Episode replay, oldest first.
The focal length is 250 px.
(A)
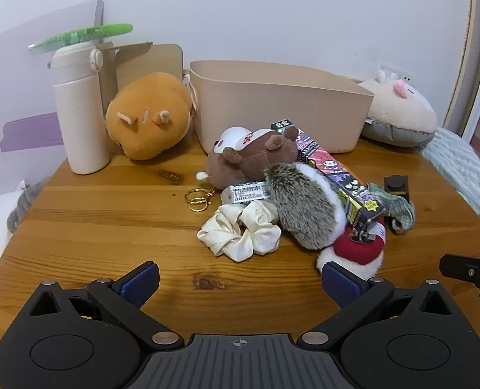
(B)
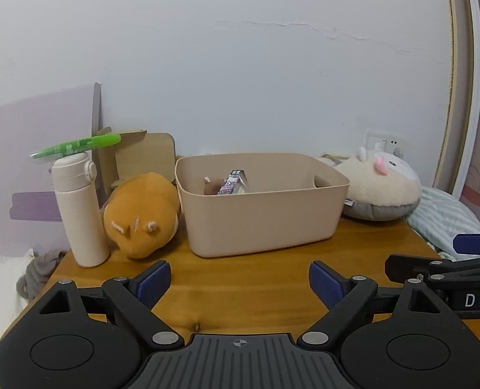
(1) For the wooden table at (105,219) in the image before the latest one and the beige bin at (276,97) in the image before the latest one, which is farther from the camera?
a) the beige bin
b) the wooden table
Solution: a
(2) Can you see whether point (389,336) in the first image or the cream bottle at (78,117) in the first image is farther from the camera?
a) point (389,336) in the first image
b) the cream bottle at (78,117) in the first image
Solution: b
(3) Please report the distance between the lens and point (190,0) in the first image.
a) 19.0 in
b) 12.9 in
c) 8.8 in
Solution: a
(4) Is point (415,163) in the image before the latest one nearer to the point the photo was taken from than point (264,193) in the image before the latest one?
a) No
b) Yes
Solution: a
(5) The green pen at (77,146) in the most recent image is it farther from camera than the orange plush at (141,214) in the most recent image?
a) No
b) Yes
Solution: a
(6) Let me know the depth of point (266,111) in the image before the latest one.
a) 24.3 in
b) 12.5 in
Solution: b
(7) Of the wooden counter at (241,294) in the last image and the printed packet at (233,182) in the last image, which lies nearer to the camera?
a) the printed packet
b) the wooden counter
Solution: b
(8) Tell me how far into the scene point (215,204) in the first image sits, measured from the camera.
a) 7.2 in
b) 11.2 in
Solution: b
